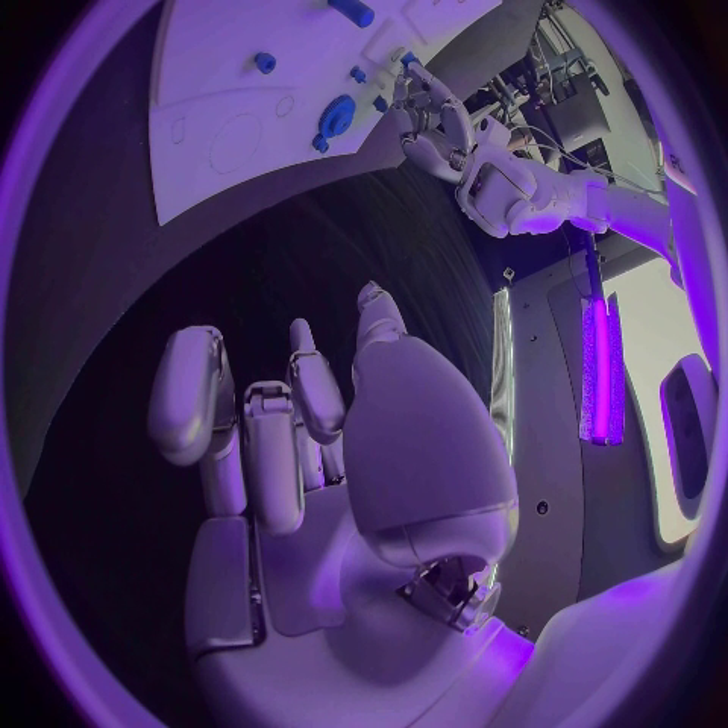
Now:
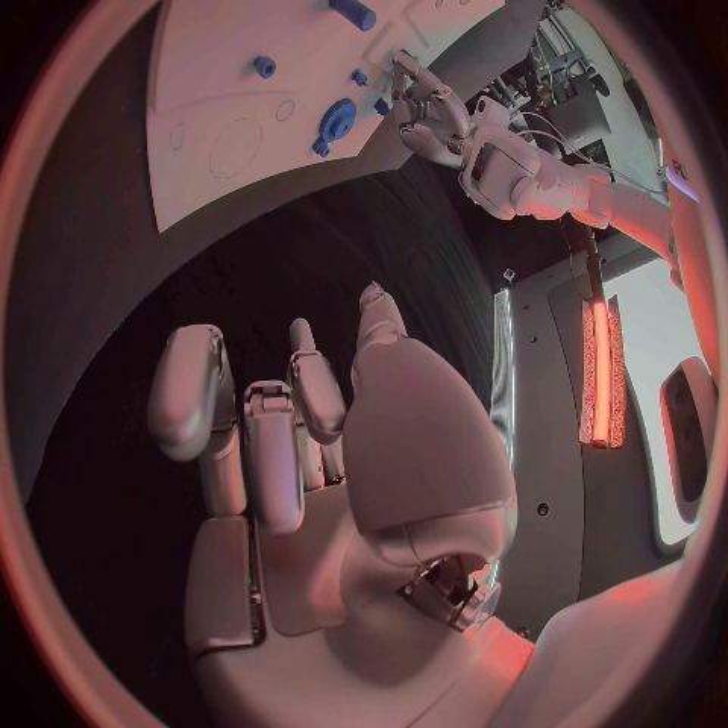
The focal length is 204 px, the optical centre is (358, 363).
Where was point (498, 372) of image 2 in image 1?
[497, 370]
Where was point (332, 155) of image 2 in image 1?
[331, 151]
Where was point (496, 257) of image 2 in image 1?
[496, 256]
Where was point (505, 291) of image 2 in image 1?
[505, 291]
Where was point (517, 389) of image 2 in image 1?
[517, 387]
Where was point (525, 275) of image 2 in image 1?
[525, 274]
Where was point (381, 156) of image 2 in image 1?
[380, 154]
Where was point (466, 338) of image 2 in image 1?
[465, 337]
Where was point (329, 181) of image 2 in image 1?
[329, 178]
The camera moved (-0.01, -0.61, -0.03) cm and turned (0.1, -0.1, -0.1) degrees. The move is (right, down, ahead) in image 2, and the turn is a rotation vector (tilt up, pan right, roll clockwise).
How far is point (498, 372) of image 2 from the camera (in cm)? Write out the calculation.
In image 1: (497, 370)
Lens distortion: too large to triangulate
Depth by eye ≈ 179.5 cm
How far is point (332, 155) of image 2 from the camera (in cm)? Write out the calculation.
In image 1: (331, 151)
Lens distortion: small
Without the rotation = (331, 151) rotated by (-0.1, 0.1, 0.1) degrees = (332, 152)
Disparity in y = 152 - 155 = -3 px, too small to triangulate
Depth by eye ≈ 29.5 cm
